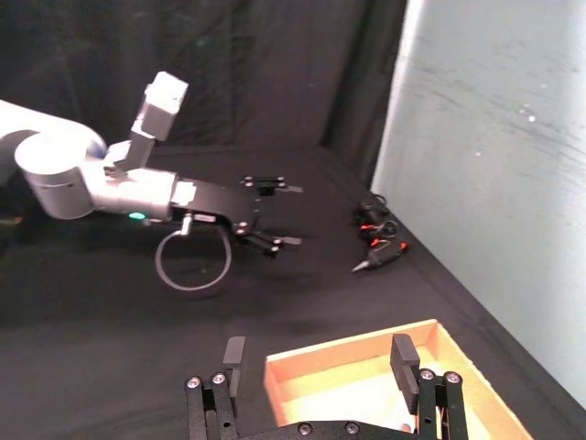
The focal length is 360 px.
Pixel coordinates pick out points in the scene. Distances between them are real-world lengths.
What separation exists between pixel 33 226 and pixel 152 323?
0.26 metres

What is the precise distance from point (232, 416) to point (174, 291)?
1.149 feet

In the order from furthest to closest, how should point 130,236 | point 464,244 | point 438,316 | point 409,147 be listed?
1. point 409,147
2. point 464,244
3. point 130,236
4. point 438,316

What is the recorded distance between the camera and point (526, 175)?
2.331ft

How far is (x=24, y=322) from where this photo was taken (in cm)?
38.2

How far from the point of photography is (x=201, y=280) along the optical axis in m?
0.47

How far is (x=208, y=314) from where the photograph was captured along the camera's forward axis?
1.390ft

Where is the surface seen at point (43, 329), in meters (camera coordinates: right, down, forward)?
(-0.263, 0.115, 0.378)

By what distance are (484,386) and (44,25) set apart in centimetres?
93.4

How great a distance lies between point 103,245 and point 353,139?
766 millimetres

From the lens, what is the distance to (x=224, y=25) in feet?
2.57

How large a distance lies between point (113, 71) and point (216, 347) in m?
0.68

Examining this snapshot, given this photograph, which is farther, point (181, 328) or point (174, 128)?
point (174, 128)

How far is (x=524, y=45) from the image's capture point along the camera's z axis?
27.40 inches

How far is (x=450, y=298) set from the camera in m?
0.50

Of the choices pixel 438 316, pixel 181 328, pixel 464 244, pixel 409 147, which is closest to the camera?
pixel 181 328

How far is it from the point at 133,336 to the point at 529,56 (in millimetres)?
825

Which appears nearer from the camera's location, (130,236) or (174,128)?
(130,236)

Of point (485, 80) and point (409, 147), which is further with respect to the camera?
point (409, 147)

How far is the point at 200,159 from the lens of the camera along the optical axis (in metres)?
0.76

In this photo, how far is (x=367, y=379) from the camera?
380mm

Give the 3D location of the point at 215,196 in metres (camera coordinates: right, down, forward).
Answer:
(-0.087, -0.027, 0.410)

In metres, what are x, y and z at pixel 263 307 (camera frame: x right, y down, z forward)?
(-0.036, 0.107, 0.445)
